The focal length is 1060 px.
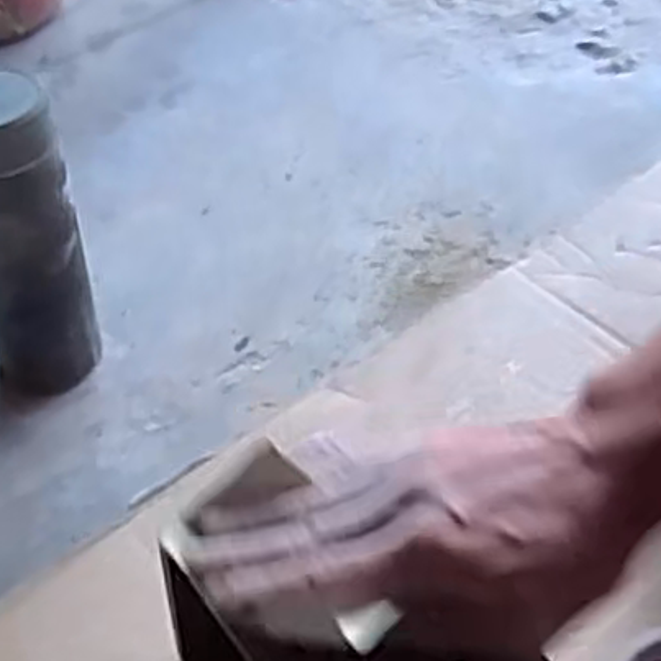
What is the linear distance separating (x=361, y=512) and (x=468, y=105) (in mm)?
543

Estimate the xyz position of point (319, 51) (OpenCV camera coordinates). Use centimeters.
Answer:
(-1.1, -25.9, 96.5)

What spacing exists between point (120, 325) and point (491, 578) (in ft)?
1.29

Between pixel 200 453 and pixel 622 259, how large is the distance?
0.33m

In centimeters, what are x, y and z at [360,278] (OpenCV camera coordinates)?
(2.0, -3.9, 76.1)

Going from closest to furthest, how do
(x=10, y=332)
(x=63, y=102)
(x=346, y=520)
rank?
(x=346, y=520)
(x=10, y=332)
(x=63, y=102)

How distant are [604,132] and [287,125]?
25.8cm

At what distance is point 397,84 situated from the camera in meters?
0.93

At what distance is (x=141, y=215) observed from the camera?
0.80 m

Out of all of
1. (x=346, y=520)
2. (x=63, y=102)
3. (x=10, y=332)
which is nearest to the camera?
(x=346, y=520)

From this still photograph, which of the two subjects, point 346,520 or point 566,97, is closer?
point 346,520

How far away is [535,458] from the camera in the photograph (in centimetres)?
42.7

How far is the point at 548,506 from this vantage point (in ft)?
1.36

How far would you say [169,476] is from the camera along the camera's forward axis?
2.099 ft

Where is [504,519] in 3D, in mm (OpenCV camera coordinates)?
(64, 69, 411)

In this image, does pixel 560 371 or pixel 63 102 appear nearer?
pixel 560 371

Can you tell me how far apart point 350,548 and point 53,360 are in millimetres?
314

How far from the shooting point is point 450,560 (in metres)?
0.41

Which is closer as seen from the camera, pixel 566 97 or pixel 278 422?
pixel 278 422

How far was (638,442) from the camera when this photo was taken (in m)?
0.42

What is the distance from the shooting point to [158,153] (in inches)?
33.51

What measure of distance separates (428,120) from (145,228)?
264mm

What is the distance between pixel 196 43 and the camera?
3.149ft
